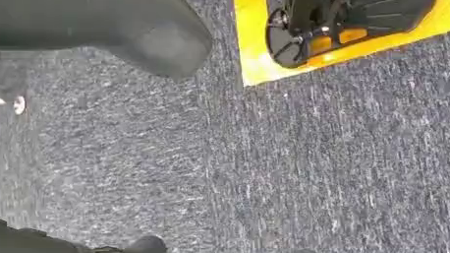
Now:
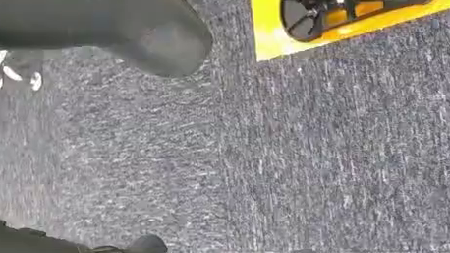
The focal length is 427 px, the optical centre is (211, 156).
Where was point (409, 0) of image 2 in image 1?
[392, 29]
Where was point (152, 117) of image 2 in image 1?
[138, 142]
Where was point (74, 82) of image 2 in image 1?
[58, 106]
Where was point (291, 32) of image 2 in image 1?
[277, 59]
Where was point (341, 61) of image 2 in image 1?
[327, 87]
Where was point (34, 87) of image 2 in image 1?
[17, 111]
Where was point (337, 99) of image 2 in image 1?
[323, 125]
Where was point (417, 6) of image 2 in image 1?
[399, 34]
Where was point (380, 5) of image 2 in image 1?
[364, 33]
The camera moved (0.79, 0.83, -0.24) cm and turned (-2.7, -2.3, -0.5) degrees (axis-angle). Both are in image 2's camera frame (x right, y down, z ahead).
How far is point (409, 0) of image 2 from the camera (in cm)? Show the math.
In image 1: (392, 29)
Lens distortion: small
With the camera's turn undone = (392, 29) rotated by (2.7, 2.3, 0.5) degrees = (417, 6)
Disparity in x = 417 - 409 = 8 px, too small to triangulate
Depth by eye ~ 53.3 cm
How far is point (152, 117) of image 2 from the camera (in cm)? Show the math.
In image 1: (138, 142)
Lens distortion: small
With the camera's turn undone = (138, 142) rotated by (2.7, 2.3, 0.5) degrees = (156, 121)
Disparity in x = 156 - 152 = 4 px, too small to triangulate
Depth by eye ~ 82.4 cm
